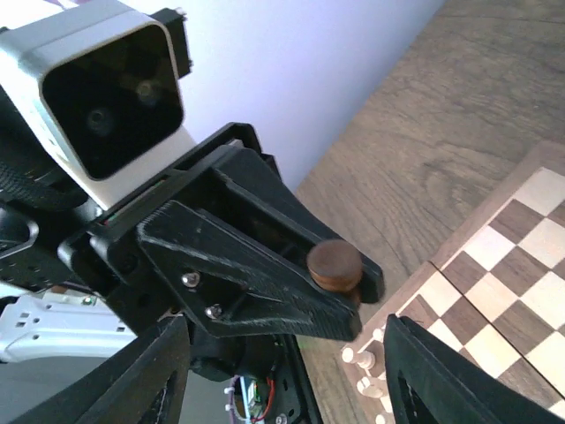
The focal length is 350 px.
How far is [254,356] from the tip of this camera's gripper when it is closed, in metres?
0.384

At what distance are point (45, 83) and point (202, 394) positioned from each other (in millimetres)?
614

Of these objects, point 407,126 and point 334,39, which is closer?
point 407,126

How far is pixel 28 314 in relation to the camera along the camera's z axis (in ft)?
1.249

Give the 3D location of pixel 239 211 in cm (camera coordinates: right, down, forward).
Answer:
(-1.8, 0.0, 14.8)

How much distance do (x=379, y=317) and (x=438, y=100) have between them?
0.288m

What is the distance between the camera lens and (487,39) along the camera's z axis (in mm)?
418

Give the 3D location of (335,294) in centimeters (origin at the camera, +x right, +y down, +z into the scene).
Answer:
(1.6, 2.5, 10.4)

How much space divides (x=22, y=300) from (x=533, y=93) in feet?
1.940

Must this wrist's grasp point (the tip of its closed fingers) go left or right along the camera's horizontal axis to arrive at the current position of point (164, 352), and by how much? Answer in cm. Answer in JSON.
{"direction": "left", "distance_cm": 2.7}

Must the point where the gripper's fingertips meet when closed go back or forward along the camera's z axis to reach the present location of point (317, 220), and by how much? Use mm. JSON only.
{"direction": "forward", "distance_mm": 28}

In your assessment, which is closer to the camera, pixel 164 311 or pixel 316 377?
pixel 164 311

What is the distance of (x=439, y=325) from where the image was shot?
29.8cm

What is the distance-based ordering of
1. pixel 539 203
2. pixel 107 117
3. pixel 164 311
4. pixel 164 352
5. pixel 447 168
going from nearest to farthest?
pixel 164 352 → pixel 107 117 → pixel 164 311 → pixel 539 203 → pixel 447 168

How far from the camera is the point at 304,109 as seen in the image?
2.064 ft

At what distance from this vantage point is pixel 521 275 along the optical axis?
26.3 cm

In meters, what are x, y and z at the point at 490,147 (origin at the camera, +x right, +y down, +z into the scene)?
(0.219, -0.068, 0.357)

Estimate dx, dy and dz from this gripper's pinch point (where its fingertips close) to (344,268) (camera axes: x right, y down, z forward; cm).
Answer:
(1.8, -1.8, 0.8)

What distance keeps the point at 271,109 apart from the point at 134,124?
524 millimetres

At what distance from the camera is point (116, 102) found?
10.6 centimetres

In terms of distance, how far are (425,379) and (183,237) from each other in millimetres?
84

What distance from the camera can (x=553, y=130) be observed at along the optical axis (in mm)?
313

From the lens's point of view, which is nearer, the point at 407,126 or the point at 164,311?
the point at 164,311

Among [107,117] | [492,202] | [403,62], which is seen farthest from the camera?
[403,62]

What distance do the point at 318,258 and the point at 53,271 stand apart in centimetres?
20.2

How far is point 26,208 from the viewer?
0.198 m

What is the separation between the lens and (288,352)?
0.461 metres
